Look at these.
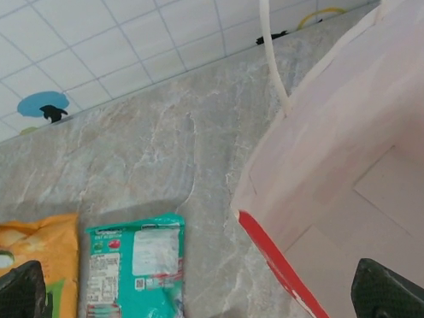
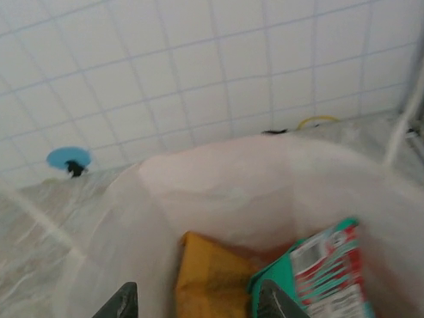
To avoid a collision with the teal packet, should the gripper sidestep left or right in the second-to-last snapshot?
right
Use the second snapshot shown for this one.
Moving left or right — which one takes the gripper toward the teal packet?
right
